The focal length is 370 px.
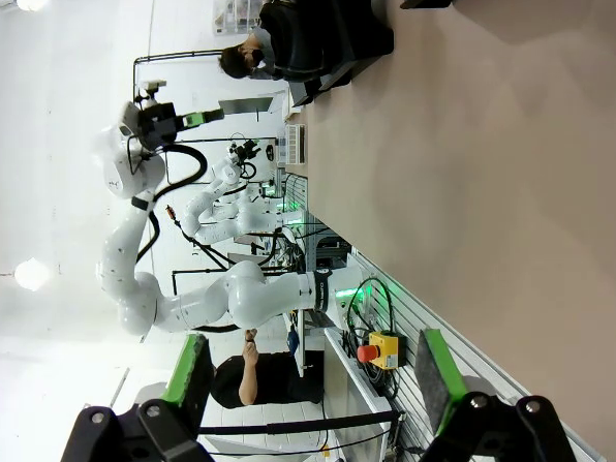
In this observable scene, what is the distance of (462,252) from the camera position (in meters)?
0.357

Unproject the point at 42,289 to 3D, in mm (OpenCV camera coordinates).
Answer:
(-3914, 855, 4507)

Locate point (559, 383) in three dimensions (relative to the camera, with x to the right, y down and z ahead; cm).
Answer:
(18.4, 11.0, 21.2)

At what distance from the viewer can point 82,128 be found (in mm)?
4522

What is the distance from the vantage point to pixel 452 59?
349mm

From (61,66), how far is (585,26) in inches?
238.19

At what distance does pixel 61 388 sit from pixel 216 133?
3.470 metres

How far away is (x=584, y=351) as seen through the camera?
194 mm

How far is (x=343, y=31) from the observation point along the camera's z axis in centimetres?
48.4

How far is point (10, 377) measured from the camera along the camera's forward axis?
2921 mm

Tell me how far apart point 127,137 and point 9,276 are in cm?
546.4

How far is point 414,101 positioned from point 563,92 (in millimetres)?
251

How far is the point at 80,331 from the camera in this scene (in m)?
4.239

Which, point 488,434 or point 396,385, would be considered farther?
point 396,385

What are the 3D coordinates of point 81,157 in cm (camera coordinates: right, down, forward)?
(-320.4, -105.5, 455.6)

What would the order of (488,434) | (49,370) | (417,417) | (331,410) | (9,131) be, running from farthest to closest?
(9,131) > (49,370) > (331,410) > (417,417) > (488,434)

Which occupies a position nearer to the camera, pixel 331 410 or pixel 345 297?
pixel 345 297

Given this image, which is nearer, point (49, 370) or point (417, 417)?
point (417, 417)

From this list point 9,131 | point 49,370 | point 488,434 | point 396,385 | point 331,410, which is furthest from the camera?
point 9,131

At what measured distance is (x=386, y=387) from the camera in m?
0.897

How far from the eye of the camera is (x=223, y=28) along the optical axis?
4949 millimetres

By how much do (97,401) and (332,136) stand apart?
353.1cm

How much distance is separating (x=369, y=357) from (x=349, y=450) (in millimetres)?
491
